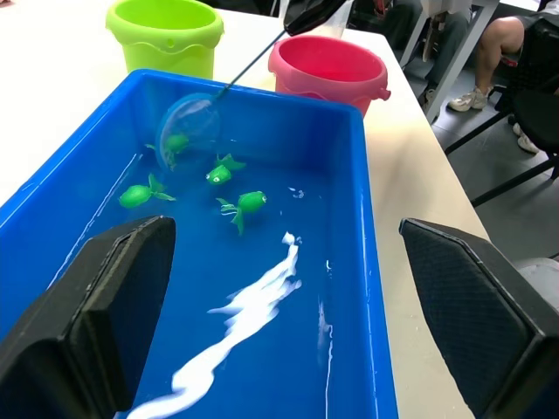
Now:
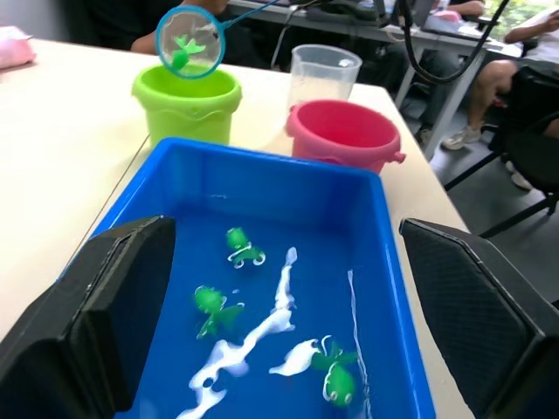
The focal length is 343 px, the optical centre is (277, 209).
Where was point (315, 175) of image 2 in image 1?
[295, 110]
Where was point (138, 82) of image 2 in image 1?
[112, 13]
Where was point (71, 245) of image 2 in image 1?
hidden
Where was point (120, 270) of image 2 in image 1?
on the gripper
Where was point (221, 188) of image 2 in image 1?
[198, 124]
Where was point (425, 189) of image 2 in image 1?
[418, 137]
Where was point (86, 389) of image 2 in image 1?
on the gripper
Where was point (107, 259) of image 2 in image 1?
on the gripper
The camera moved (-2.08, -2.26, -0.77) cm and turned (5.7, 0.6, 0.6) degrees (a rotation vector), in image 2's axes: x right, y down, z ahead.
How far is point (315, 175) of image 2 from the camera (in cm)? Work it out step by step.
Match in image 1: (295, 110)
Lens distortion: small
Without the rotation = (295, 110) rotated by (-5.7, -0.6, -0.6) degrees = (290, 146)
Disparity in y = 146 − 175 = -29 px
Pixels from centre = 146 − 209 = -63 px
Depth = (focal length × move down − pixels from centre × move ahead) ÷ disparity = (343 × (-2.26) − (-63) × (-0.77)) ÷ (-29) = (-775.18 − 48.51) ÷ (-29) = -823.69 ÷ (-29) = 28.4 cm
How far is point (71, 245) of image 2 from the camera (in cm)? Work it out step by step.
Match in image 1: hidden, so can't triangulate
Depth ≈ 28.3 cm
